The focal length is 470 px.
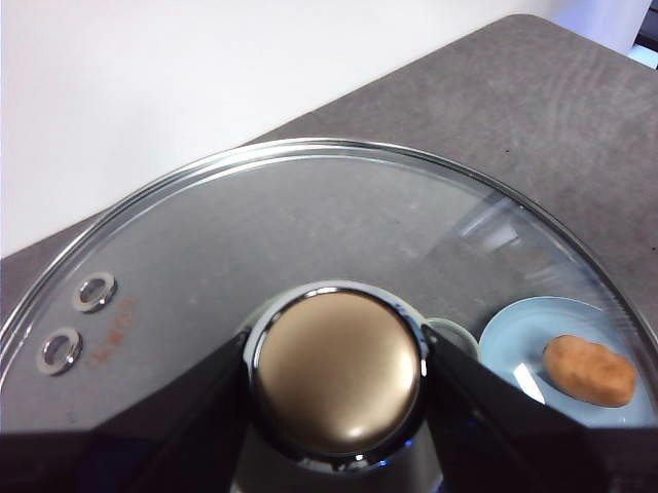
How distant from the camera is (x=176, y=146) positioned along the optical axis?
725mm

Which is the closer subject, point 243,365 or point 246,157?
point 243,365

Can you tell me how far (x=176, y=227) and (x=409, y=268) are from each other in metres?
0.370

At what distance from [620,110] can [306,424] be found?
88.5 cm

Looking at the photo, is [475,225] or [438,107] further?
[438,107]

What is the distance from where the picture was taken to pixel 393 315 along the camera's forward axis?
4.34 inches

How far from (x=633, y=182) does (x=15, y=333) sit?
76.2 cm

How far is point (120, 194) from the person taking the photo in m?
0.722

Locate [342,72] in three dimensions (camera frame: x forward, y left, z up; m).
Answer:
(0.835, -0.011, 0.312)

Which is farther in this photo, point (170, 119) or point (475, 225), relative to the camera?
point (170, 119)

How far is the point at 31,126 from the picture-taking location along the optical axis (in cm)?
58.2

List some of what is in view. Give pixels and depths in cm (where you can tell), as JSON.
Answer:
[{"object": "plate", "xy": [514, 333], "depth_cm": 54.3}, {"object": "glass lid", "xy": [207, 248]}]

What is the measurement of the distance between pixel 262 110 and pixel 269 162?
0.601 meters

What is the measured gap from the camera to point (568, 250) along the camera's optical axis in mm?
185

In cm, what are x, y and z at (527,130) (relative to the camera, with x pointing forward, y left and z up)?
(77.4, -31.5, 19.2)

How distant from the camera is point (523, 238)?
19.7 centimetres

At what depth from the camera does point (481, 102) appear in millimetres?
832

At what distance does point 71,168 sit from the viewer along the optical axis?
2.126 feet
